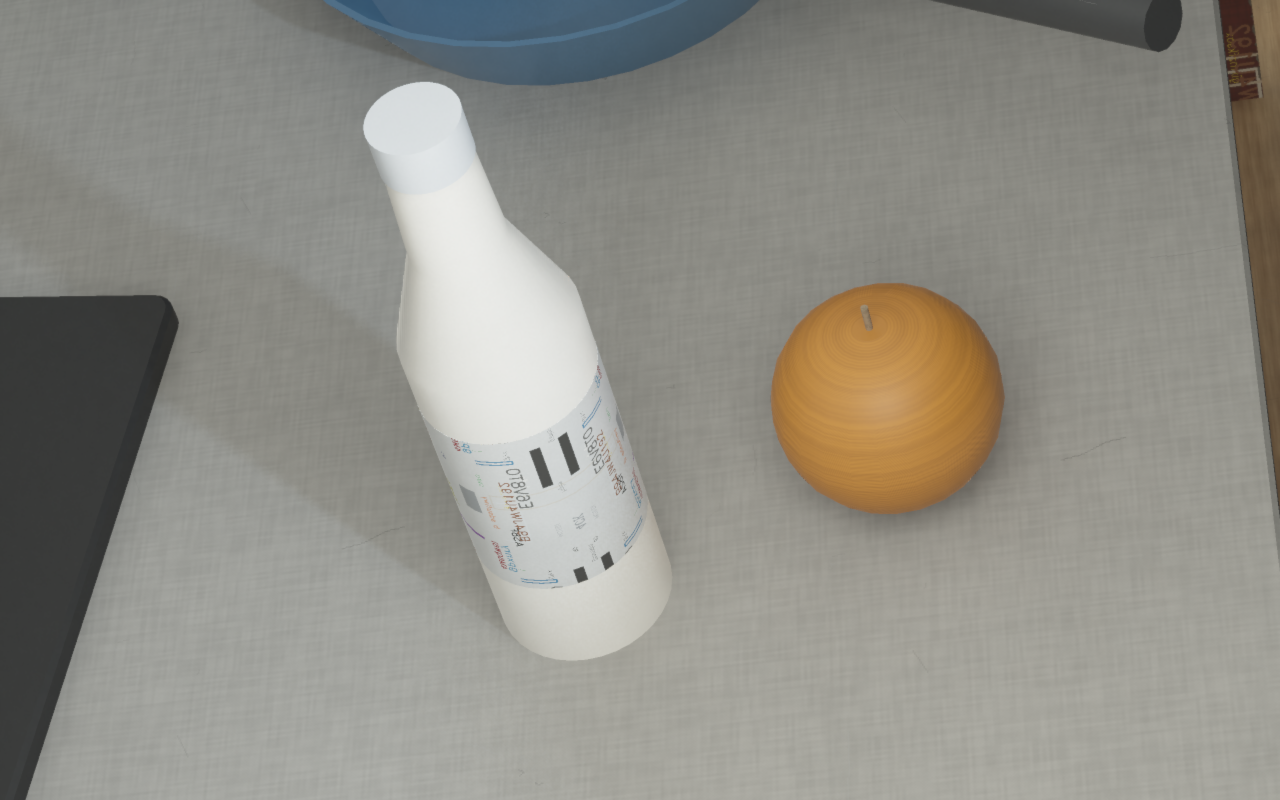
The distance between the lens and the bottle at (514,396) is 3.9 feet.
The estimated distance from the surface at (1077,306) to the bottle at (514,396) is 0.8 feet.
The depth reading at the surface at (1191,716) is 4.0 feet.
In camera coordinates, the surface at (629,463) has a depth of 4.1 feet.
